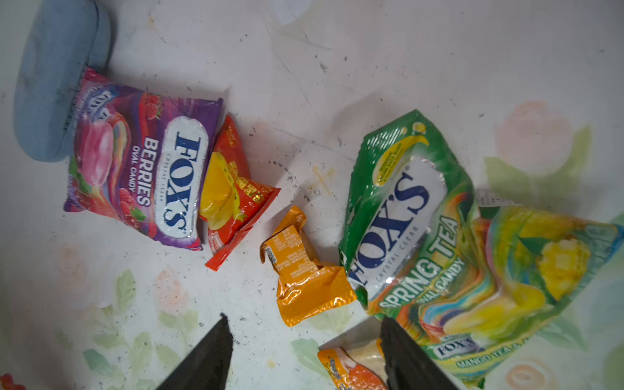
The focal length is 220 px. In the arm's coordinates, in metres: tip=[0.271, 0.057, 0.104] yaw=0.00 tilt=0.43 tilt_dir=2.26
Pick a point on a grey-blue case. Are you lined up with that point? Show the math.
Grey-blue case: at (50, 84)
Where the gripper would land: (334, 253)
Error right in the image: about -0.253 m
Error up in the image: about 0.138 m
Image right, in the arm's axes = (cos(yaw), sin(yaw)) = (cos(0.00), sin(0.00)) = (1.000, 0.000)
Image up, in the arm's axes = (-sin(yaw), cos(yaw)) = (0.000, 1.000)
Move = error right * image right + error up * image up = -0.253 * (1.000, 0.000) + 0.138 * (0.000, 1.000) = (-0.253, 0.138) m
Goal = tip + move = (0.271, 0.057) + (-0.253, 0.138) = (0.018, 0.195) m
Distance to move = sqrt((-0.253)^2 + 0.138^2) = 0.288 m
Lined up (within 0.02 m)? 0.288 >= 0.02, so no
